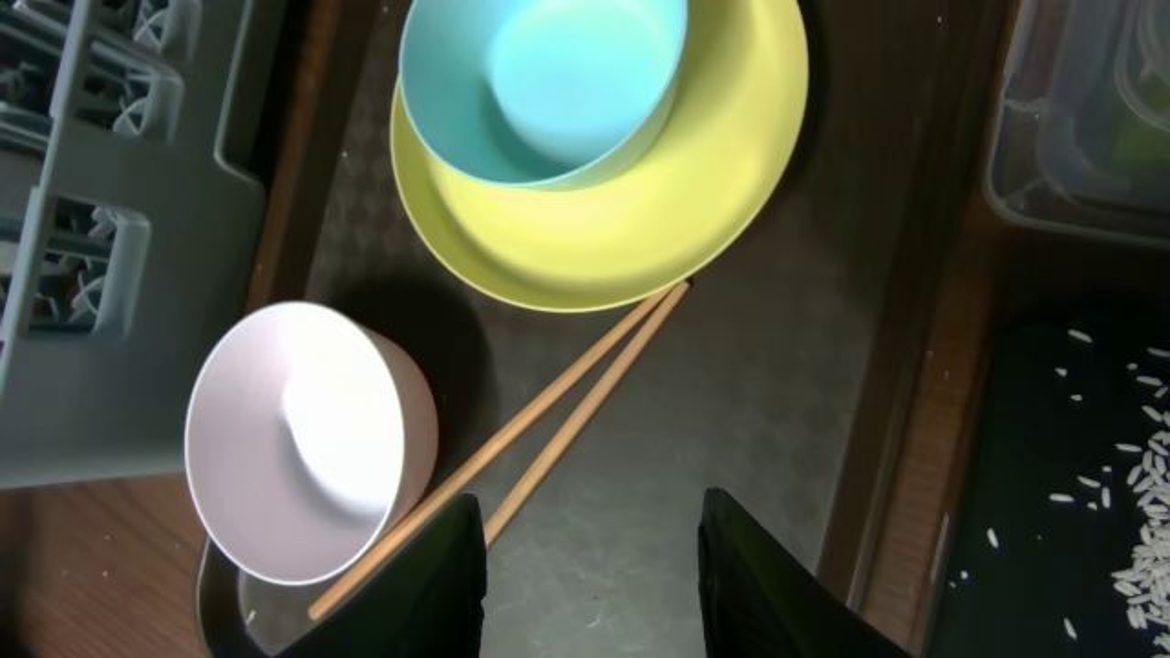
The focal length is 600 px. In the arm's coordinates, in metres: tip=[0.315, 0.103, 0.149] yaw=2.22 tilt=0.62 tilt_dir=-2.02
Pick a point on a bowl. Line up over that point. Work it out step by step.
Bowl: at (538, 75)
Spot straight below the gripper: (701, 455)
Gap right in the picture ≈ -0.070 m
Gap up in the picture ≈ 0.172 m
Picture right, in the arm's axes = (cos(yaw), sin(yaw)) = (cos(2.22), sin(2.22)) = (-0.605, 0.797)
Picture up, in the arm's axes = (-sin(yaw), cos(yaw)) = (-0.797, -0.605)
Move = gap right * picture right + gap up * picture up = -0.070 * (-0.605, 0.797) + 0.172 * (-0.797, -0.605) = (-0.095, -0.160) m
Target = tip + move = (0.315, 0.103) + (-0.095, -0.160) = (0.220, -0.057) m
Distance to move = sqrt((-0.095)^2 + (-0.160)^2) = 0.186 m
Already lined up (within 0.02 m)? 0.186 >= 0.02, so no
